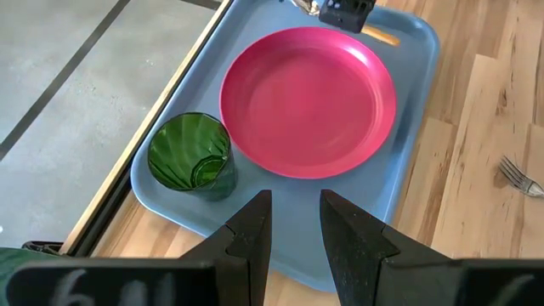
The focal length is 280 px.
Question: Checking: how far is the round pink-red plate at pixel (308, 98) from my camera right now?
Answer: Approximately 424 mm

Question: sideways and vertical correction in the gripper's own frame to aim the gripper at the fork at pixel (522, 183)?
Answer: 325 mm right and 106 mm down

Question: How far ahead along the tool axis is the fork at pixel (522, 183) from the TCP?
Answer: Approximately 238 mm

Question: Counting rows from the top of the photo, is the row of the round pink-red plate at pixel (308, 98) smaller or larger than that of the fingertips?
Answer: Smaller

